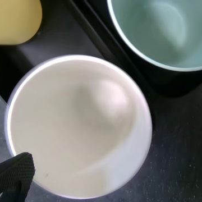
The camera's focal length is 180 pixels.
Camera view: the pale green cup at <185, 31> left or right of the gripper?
Confirmed: right.

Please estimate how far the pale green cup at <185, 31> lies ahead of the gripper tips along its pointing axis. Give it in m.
Roughly 0.11 metres.

